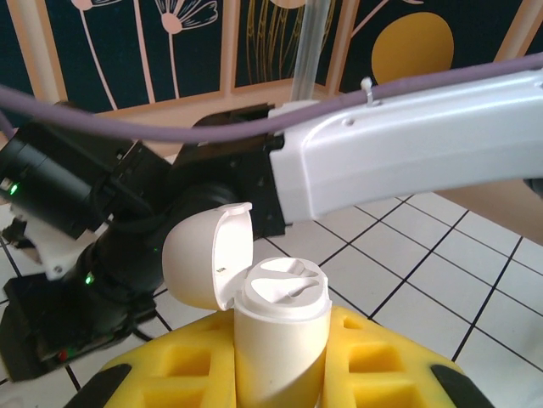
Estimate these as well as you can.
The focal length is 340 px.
- the camera and the white charging case at (279, 336) less than 9 centimeters apart? Return JSON.
- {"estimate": true}
- Depth check: which is nearer the camera, the white earbuds at (284, 279) or point (324, 155)? Return JSON.
- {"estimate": "white earbuds at (284, 279)"}
- Give me the range from the camera to point (215, 123). Report lengths in cm. Return JSON.
- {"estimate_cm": 20.8}
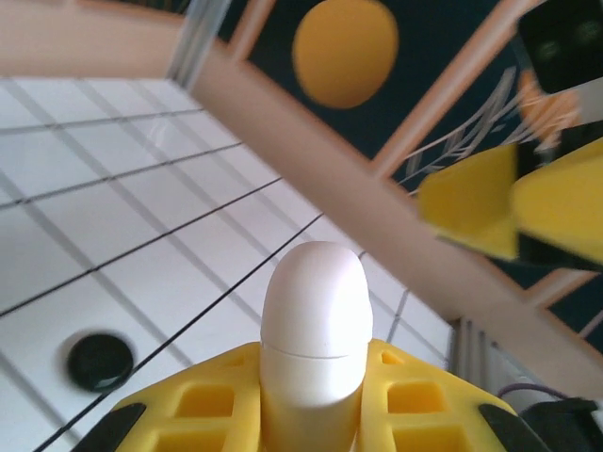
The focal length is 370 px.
- the camera and point (71, 427) less than 48 centimeters apart? Return JSON.
- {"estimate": true}
- Depth check: which is nearer the camera, point (472, 105) or the white capsule-shaped charging case at (315, 320)? Return JSON.
- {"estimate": "white capsule-shaped charging case at (315, 320)"}
- Give me the range from the camera to point (391, 24). Report lengths in cm. Return JSON.
- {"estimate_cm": 58.7}
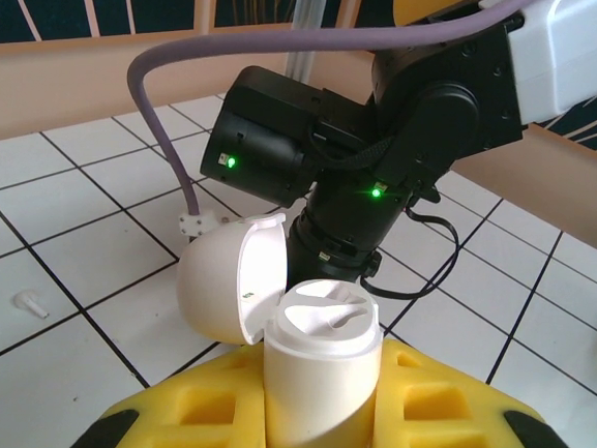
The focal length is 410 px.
- the camera and the white charging case at (320, 365) less than 4 centimeters apart? Return JSON.
- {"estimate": false}
- Depth check: which is nearer the camera, point (503, 193) or the desk at (71, 257)? Return JSON.
- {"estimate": "desk at (71, 257)"}
- Give me the range from the camera to point (25, 34). Report lengths in cm. Return JSON.
- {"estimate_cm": 48.4}
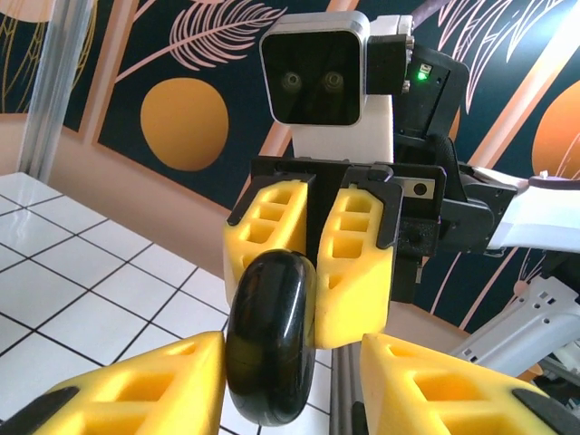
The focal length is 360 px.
- the camera and the case at (271, 341) less than 10 centimeters apart? Return JSON.
- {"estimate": true}
- Depth check: which is nearer the camera, point (26, 150) or point (360, 100)? Return JSON.
- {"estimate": "point (360, 100)"}
- Give me the range from the camera to point (114, 403). Report lengths in cm. Return JSON.
- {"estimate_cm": 5.9}
